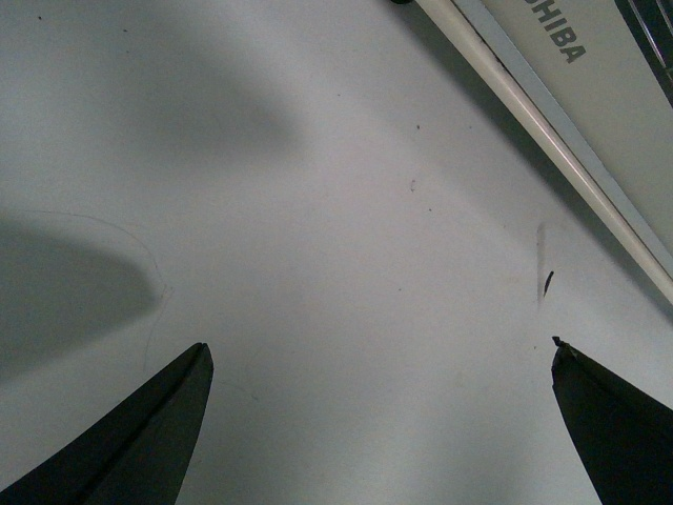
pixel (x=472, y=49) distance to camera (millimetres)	129
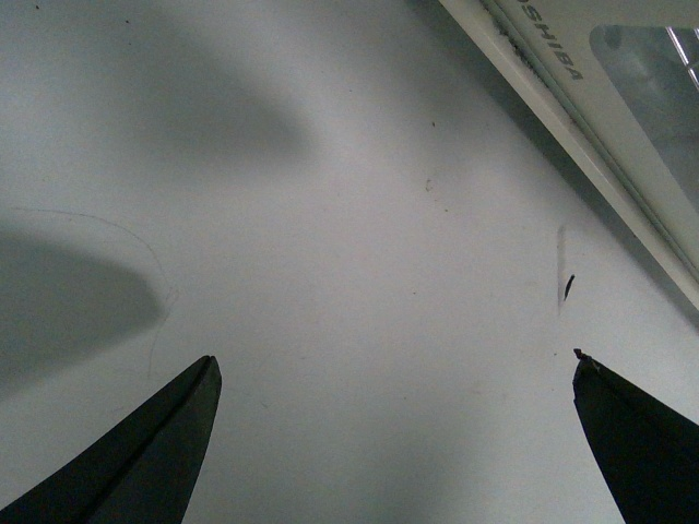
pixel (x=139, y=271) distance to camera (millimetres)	106
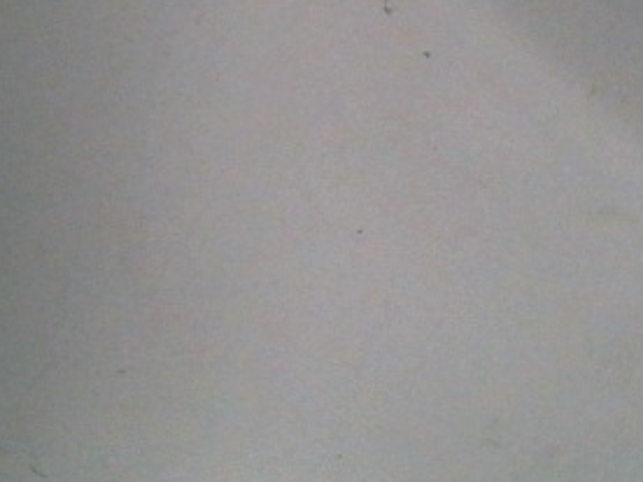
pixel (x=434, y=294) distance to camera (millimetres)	168
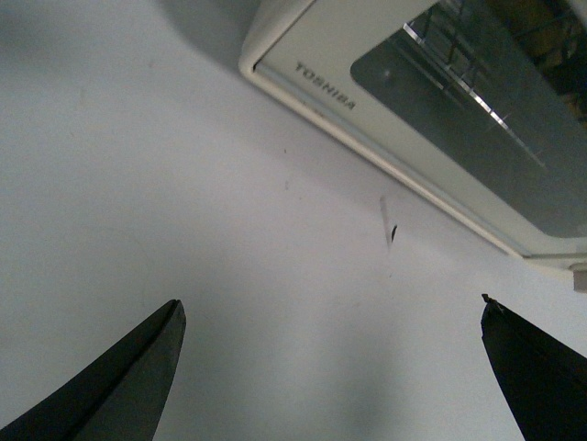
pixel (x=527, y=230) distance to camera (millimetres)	283
